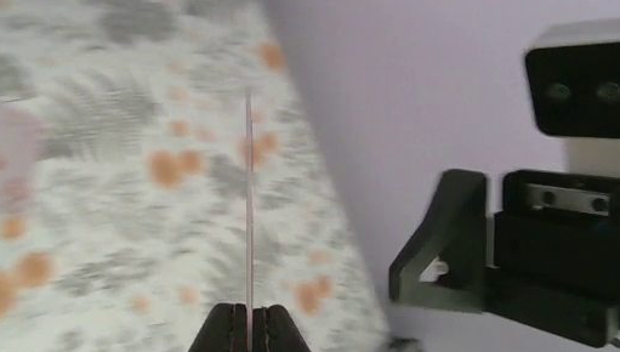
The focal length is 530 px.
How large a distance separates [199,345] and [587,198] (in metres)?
0.20

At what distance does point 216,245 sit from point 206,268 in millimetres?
30

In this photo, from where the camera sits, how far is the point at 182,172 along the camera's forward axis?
56.1 cm

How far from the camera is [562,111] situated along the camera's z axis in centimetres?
22.2

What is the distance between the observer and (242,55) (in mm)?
707

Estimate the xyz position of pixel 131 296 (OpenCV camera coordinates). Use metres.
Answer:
(-0.163, 0.110, 0.469)

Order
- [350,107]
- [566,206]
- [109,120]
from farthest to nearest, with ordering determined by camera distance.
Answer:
[350,107] → [109,120] → [566,206]

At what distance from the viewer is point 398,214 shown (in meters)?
0.81

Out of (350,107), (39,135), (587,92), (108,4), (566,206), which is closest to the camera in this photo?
(587,92)

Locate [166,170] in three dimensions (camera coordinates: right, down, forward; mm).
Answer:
(-152, -6, 545)

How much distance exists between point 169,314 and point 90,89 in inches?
9.17

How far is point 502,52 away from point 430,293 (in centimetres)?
55.0

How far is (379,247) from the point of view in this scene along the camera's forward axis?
0.84m

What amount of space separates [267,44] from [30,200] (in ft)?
1.46

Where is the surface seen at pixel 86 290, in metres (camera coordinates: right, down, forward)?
(-0.191, 0.098, 0.435)

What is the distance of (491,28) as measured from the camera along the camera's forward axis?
69.1cm

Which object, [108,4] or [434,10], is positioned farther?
[434,10]

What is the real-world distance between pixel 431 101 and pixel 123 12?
0.43m

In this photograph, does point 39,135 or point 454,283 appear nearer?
point 454,283

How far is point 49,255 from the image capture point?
0.42 metres

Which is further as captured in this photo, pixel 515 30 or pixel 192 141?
pixel 515 30

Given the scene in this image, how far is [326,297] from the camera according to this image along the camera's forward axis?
0.70 metres

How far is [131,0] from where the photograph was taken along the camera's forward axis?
57.0 cm
